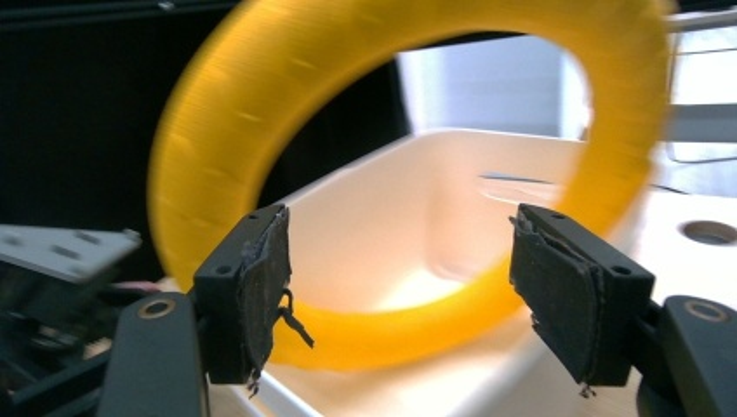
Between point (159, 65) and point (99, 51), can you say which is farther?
point (159, 65)

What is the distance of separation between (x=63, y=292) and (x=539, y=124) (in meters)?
1.784

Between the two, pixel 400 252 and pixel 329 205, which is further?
pixel 400 252

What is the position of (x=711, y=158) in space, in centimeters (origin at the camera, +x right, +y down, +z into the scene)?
(159.8, -22.8, 174.4)

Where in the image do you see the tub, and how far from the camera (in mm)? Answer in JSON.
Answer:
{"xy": [418, 200], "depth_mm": 367}

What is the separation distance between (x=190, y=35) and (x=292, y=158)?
1.884 ft

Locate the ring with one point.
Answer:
(226, 112)

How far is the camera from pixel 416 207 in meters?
0.369

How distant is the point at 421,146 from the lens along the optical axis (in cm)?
34.7

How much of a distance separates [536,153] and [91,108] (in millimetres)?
1165

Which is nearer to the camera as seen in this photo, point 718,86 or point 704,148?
point 718,86

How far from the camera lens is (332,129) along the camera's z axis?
57.73 inches

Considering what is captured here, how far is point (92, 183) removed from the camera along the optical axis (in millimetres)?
1057

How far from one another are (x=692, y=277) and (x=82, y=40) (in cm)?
131.8

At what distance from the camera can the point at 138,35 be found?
1.069 metres

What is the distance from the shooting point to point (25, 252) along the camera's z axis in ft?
0.700

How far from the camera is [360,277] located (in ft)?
1.143

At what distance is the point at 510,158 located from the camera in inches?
13.10

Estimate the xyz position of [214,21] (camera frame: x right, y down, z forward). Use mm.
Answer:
(-511, -622, 1252)
